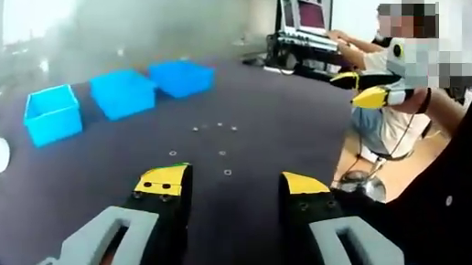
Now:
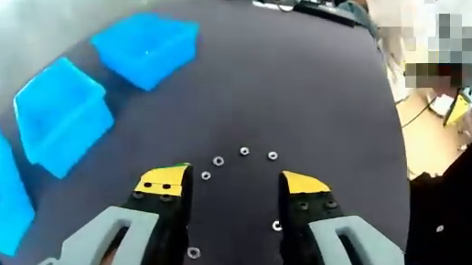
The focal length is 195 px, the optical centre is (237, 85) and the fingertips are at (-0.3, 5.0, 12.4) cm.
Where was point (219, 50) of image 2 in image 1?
[230, 90]
